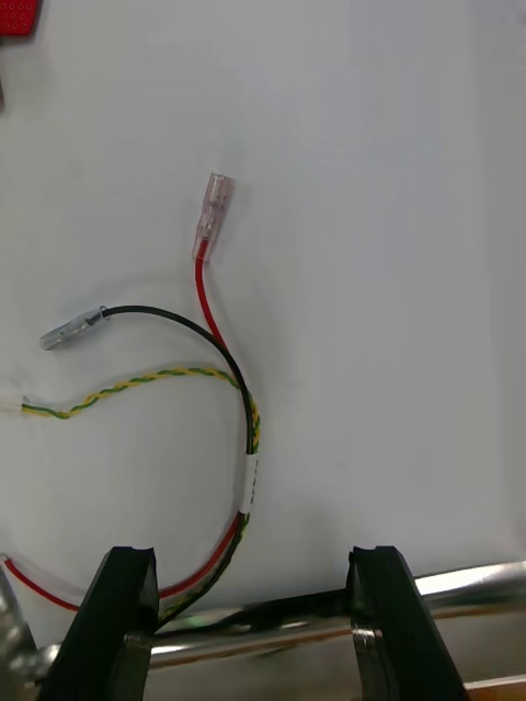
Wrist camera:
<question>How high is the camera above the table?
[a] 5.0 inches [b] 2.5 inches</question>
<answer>a</answer>
